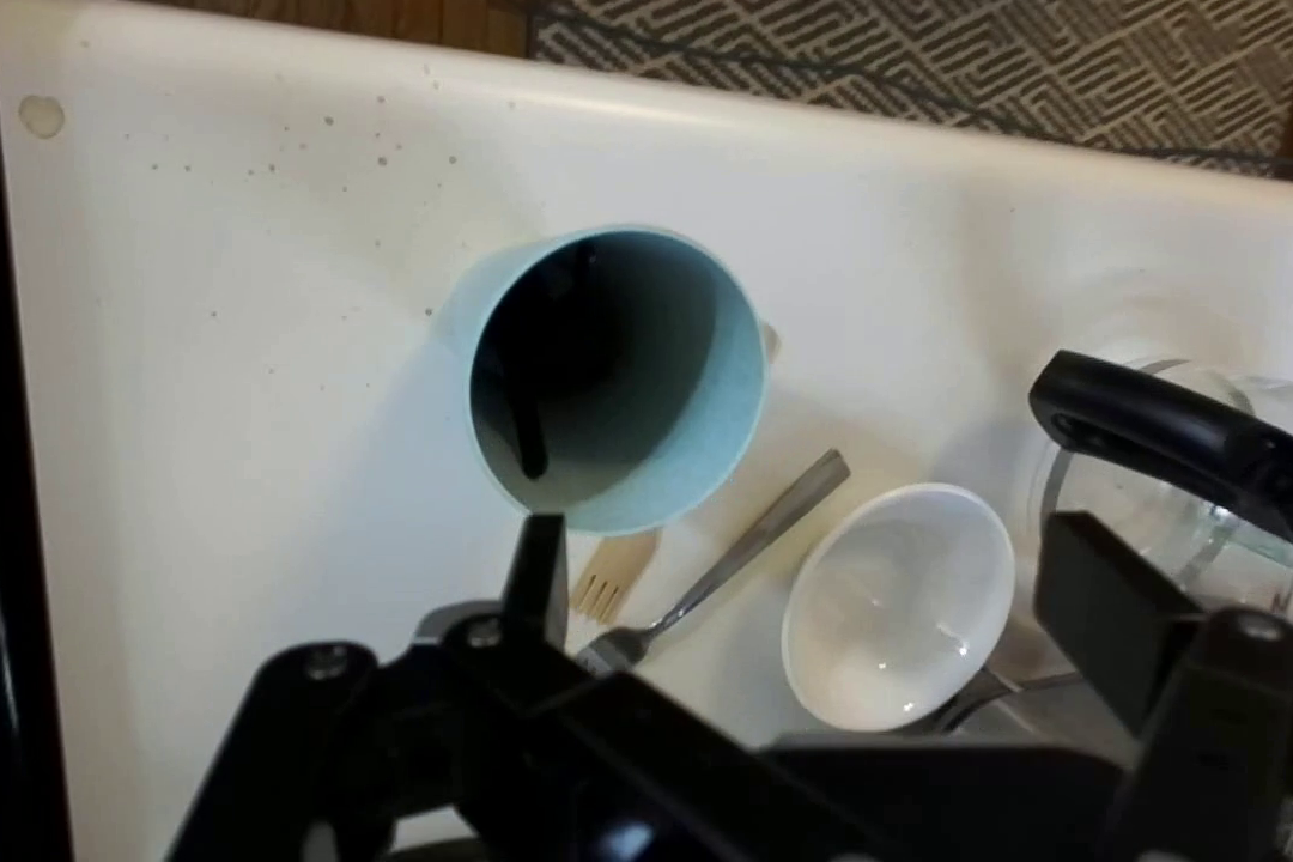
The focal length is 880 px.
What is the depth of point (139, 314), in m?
0.308
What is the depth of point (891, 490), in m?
0.443
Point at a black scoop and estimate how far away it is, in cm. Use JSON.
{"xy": [529, 437], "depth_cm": 31.9}
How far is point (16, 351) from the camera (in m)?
0.304
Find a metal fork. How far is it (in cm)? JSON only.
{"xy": [753, 533], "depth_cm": 41.8}
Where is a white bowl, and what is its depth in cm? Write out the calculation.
Location: (902, 608)
Opposite edges: (801, 705), (994, 512)
Span in pixels = sqrt((994 - 801)^2 + (705 - 512)^2) = 273 px
Actual span: about 13.6 cm
Distance from the camera = focal length * actual span / span in pixels = 880 * 13.6 / 273 = 43.8 cm
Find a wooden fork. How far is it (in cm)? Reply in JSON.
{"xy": [614, 576], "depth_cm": 39.7}
